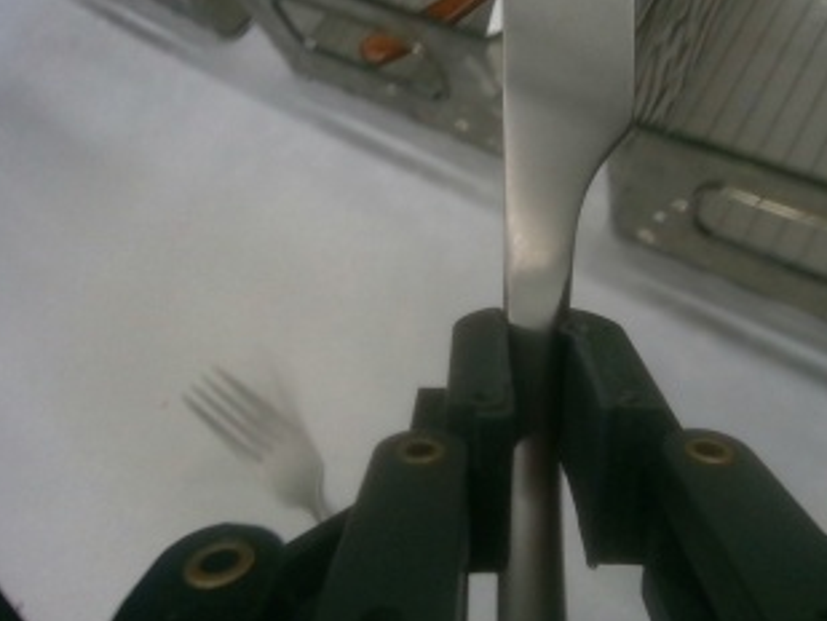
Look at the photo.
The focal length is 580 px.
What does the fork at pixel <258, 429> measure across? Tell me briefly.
26 millimetres wide.

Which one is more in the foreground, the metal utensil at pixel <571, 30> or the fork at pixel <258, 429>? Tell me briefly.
The closer one is the metal utensil.

